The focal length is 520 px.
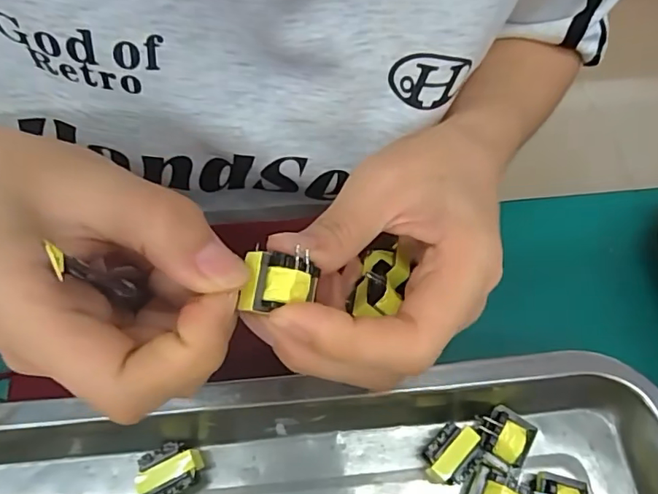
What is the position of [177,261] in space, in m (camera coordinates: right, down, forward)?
(-0.044, 0.004, 0.153)

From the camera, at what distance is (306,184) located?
29.6 cm

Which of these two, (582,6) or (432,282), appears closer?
(432,282)

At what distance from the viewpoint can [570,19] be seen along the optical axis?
0.326 metres

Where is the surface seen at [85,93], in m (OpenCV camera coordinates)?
(-0.113, -0.071, 0.248)

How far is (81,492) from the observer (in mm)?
231

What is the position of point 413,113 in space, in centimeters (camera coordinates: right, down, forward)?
(4.3, -6.8, 26.6)

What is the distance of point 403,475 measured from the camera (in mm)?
231

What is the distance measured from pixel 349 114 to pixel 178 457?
18.2 centimetres

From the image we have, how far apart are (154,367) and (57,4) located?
0.531 feet

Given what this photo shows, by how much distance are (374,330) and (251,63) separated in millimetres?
158

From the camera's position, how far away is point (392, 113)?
10.65 inches

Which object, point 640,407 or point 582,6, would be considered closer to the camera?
point 640,407

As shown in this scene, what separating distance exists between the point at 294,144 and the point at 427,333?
0.498 feet

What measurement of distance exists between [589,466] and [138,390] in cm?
20.2

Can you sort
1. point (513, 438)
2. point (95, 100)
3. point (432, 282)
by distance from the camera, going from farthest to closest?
point (95, 100) > point (513, 438) > point (432, 282)

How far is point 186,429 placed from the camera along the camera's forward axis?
0.242 meters

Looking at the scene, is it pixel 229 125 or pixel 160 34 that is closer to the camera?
pixel 160 34

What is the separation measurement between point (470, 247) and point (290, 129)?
13.3 cm

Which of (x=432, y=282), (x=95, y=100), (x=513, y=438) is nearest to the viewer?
(x=432, y=282)

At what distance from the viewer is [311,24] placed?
23.5cm

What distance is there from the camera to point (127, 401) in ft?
0.459

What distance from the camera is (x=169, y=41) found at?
0.236 metres
